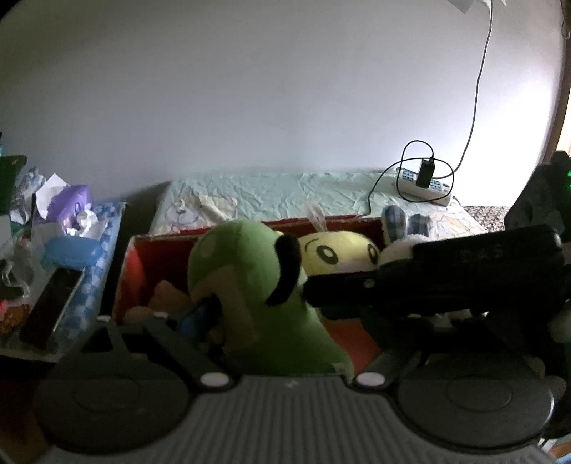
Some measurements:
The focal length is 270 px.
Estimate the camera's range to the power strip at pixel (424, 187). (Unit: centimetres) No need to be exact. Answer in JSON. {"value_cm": 63}
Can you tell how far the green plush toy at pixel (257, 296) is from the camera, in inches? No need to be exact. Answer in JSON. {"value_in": 5}
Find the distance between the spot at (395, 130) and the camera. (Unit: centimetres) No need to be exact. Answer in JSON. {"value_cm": 68}
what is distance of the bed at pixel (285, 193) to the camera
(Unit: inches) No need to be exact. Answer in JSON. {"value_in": 23}
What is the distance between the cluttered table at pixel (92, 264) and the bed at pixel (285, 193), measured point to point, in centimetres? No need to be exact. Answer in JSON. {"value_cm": 43}
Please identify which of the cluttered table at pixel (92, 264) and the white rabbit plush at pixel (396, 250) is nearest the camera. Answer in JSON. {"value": "white rabbit plush"}
